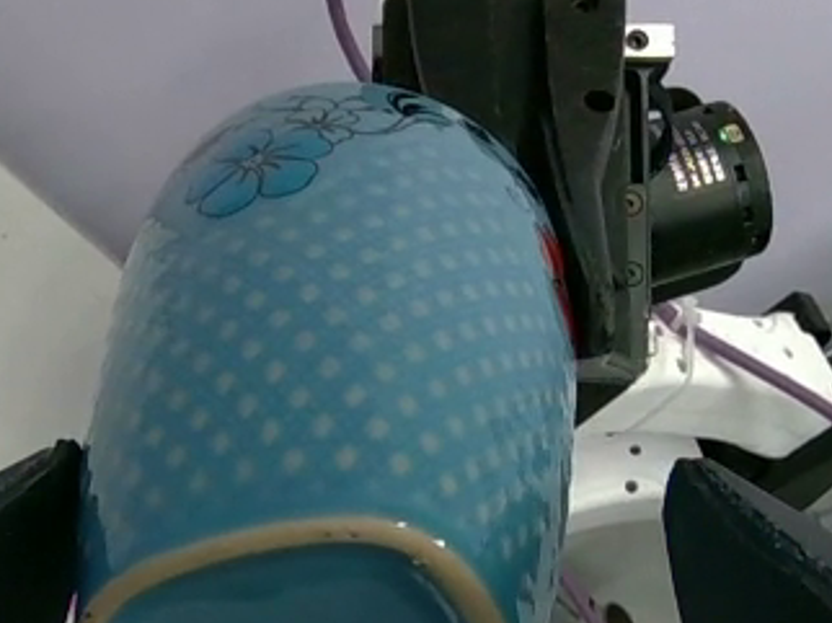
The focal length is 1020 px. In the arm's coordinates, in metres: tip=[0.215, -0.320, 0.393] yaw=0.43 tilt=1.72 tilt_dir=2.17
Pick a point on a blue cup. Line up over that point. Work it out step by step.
Blue cup: pixel (329, 456)
Where the gripper would land: (374, 473)
Gap right in the picture ≈ -0.022 m
Gap up in the picture ≈ -0.025 m
Picture right, in the arm's axes = (cos(yaw), sin(yaw)) = (cos(0.43), sin(0.43)) = (0.909, 0.417)
Picture up, in the arm's axes = (-sin(yaw), cos(yaw)) = (-0.417, 0.909)
Move = gap right · picture right + gap up · picture up = -0.022 · (0.909, 0.417) + (-0.025) · (-0.417, 0.909) = (-0.010, -0.032) m
Goal = tip + move = (0.215, -0.320) + (-0.010, -0.032) = (0.205, -0.352) m
Distance to move = √((-0.010)² + (-0.032)²) = 0.034 m
Lined up before moving (within 0.02 m)? 0.034 ≥ 0.02, so no
